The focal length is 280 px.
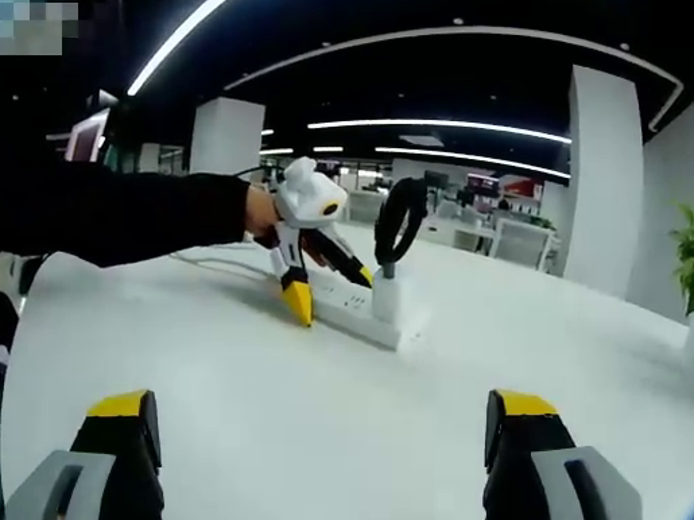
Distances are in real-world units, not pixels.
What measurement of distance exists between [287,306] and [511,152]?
5942 millimetres

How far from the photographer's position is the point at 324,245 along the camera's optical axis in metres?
0.409

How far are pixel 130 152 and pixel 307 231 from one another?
21.023 feet

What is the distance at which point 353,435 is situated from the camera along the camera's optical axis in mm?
162

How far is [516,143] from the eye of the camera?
14.981ft

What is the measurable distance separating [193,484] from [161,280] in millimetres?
353

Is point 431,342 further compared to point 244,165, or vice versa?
point 244,165

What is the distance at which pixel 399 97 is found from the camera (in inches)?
170.61

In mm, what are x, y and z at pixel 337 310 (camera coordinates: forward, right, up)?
(309, -10, -55)

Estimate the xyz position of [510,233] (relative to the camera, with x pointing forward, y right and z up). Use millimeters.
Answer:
(1874, 1222, 207)

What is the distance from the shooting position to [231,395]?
181 millimetres

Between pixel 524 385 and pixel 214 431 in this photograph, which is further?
pixel 524 385

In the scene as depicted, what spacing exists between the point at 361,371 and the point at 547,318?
1.276 feet

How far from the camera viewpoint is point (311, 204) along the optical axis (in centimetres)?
34.1

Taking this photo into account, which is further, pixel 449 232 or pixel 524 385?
pixel 449 232

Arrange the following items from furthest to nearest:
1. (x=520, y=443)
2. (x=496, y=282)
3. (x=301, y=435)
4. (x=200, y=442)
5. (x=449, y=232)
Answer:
1. (x=449, y=232)
2. (x=496, y=282)
3. (x=301, y=435)
4. (x=200, y=442)
5. (x=520, y=443)

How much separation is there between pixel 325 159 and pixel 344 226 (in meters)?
4.952

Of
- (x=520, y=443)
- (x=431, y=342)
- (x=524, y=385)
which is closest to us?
(x=520, y=443)

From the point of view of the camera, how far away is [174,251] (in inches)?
13.48

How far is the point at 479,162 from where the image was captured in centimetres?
513.6

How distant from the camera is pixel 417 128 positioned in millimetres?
5112

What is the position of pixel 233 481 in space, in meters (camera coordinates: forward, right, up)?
(0.111, -0.059, -0.121)

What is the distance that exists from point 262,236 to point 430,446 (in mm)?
317
